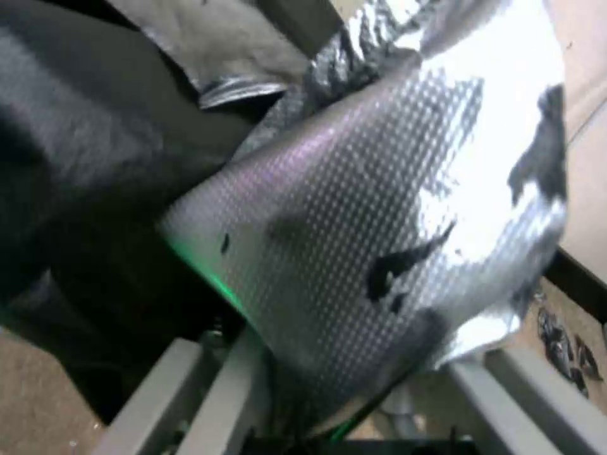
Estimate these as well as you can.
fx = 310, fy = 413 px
the surface at <590, 198> distance from lens	0.506 m
the surface at <590, 190> distance from lens	0.499 m
the surface at <592, 177> distance from lens	0.486 m
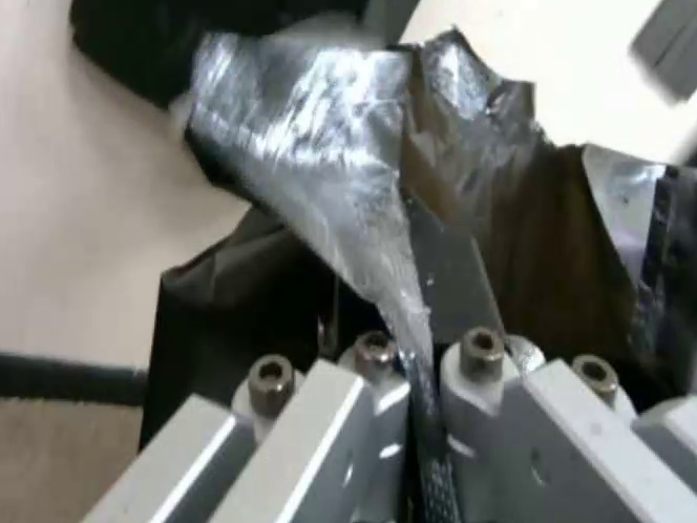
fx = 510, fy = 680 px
the surface at <139, 332> distance from lens	0.646 m
the surface at <82, 229> distance from lens	0.537 m
the surface at <32, 327> distance from lens	0.584 m
